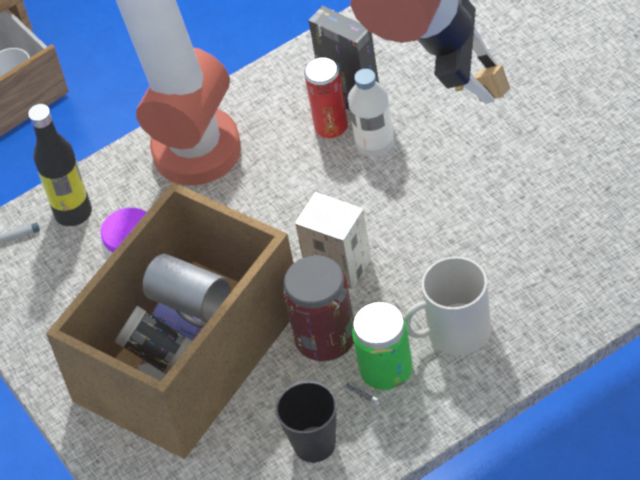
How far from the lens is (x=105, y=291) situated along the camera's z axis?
2903mm

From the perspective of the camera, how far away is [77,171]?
10.162 ft

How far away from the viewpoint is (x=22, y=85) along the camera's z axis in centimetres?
443.1

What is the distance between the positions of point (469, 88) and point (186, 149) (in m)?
0.56

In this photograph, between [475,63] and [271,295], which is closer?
[271,295]

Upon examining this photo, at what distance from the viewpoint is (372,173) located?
3158mm

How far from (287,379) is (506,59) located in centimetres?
67.2

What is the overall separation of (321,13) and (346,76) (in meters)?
0.11

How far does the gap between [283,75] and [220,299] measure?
54.4cm

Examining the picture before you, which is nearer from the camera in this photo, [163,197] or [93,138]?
[163,197]

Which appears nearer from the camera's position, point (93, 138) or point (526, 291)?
point (526, 291)

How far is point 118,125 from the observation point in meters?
4.49

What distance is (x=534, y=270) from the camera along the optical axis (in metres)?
3.01

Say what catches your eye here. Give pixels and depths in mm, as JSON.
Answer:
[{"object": "jar", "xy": [382, 346], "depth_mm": 2829}, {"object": "bottle", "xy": [59, 171], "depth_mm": 3064}]

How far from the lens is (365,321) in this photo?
2.85 metres

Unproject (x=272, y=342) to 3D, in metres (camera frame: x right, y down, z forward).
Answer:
(-0.068, 0.147, 2.983)

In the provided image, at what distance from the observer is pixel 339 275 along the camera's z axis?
286.7 cm

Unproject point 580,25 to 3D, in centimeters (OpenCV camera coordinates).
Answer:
(41.3, -34.0, 329.3)
